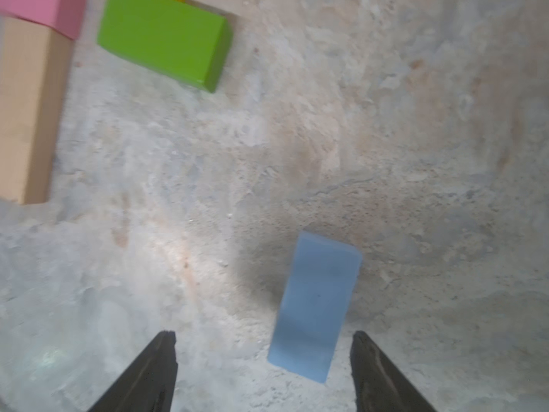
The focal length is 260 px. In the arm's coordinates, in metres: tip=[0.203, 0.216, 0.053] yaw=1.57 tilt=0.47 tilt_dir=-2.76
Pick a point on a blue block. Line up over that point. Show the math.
Blue block: pixel (316, 305)
Spot straight below the gripper: (276, 294)
Error right in the image ≈ 0.020 m
Error up in the image ≈ 0.004 m
Image right, in the arm's axes = (cos(yaw), sin(yaw)) = (cos(1.57), sin(1.57)) = (0.001, 1.000)
Image up, in the arm's axes = (-sin(yaw), cos(yaw)) = (-1.000, 0.001)
Move = error right × image right + error up × image up = 0.020 × (0.001, 1.000) + 0.004 × (-1.000, 0.001) = (-0.004, 0.020) m
Target = tip + move = (0.203, 0.216) + (-0.004, 0.020) = (0.199, 0.236) m
Length of the move = √((-0.004)² + 0.020²) = 0.02040 m
Lined up already (within 0.02 m)? 0.02040 ≥ 0.02, so no
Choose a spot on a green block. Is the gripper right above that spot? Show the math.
Green block: pixel (160, 34)
Spot straight below the gripper: (276, 294)
Error right in the image ≈ -0.055 m
Error up in the image ≈ 0.120 m
Image right, in the arm's axes = (cos(yaw), sin(yaw)) = (cos(1.57), sin(1.57)) = (0.001, 1.000)
Image up, in the arm's axes = (-sin(yaw), cos(yaw)) = (-1.000, 0.001)
Move = error right × image right + error up × image up = -0.055 × (0.001, 1.000) + 0.120 × (-1.000, 0.001) = (-0.120, -0.055) m
Target = tip + move = (0.203, 0.216) + (-0.120, -0.055) = (0.083, 0.161) m
Length of the move = √((-0.120)² + (-0.055)²) = 0.132 m
Lined up (within 0.02 m)? 0.132 ≥ 0.02, so no
